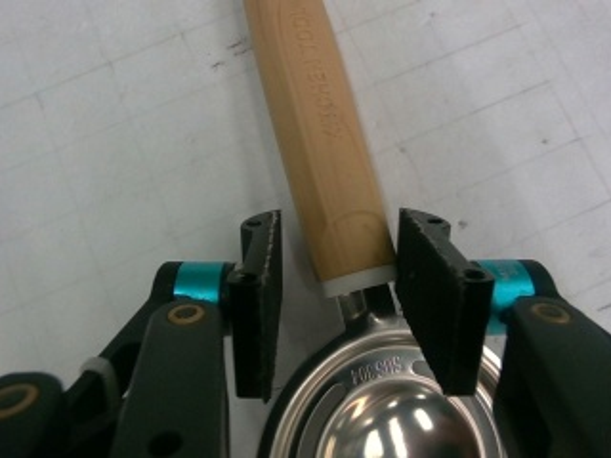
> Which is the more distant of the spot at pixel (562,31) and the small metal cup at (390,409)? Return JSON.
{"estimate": "spot at pixel (562,31)"}
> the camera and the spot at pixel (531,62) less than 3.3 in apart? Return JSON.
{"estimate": false}
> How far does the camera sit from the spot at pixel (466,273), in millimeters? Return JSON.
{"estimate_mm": 66}
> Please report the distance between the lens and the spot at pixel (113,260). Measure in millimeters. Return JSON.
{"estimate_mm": 117}
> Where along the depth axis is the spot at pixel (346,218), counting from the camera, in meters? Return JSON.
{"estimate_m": 0.086}
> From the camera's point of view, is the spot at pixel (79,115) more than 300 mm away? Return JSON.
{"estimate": false}
